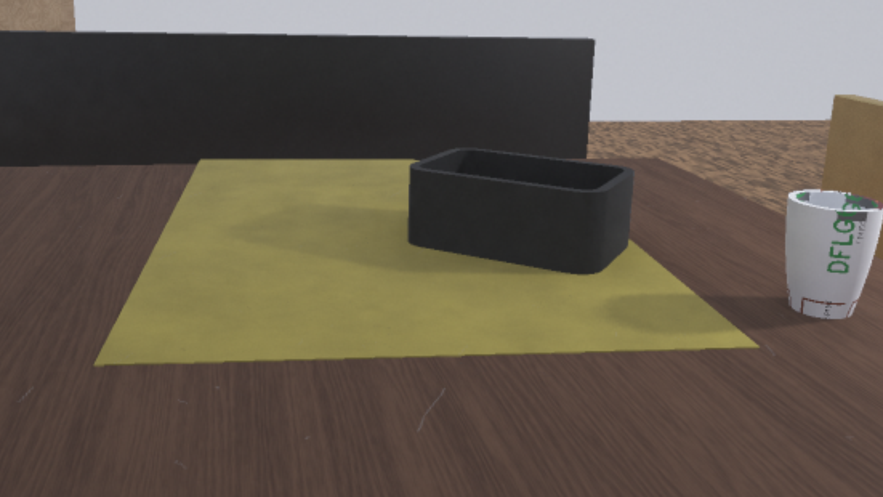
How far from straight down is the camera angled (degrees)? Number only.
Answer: 73
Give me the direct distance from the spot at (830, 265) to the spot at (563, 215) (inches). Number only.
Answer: 6.1
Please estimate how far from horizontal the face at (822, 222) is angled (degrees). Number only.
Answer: 88
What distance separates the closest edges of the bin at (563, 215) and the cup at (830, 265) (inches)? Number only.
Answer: 4.1
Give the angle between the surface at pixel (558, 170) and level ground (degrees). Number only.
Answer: 90
